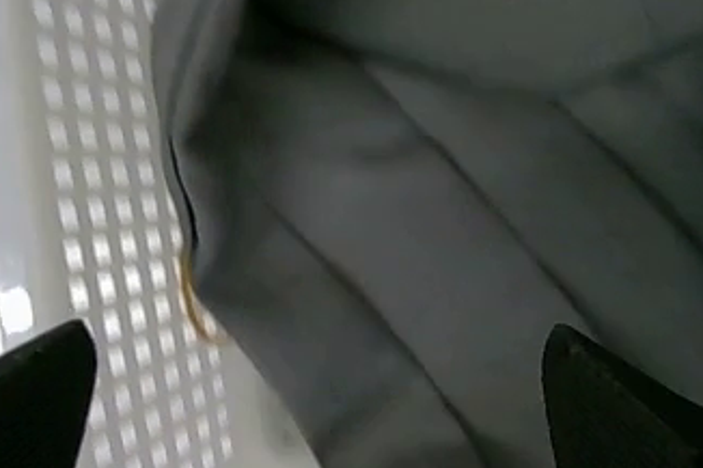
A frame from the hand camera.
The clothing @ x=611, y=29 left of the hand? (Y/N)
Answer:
N
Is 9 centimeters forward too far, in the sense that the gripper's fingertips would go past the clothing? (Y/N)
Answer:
N
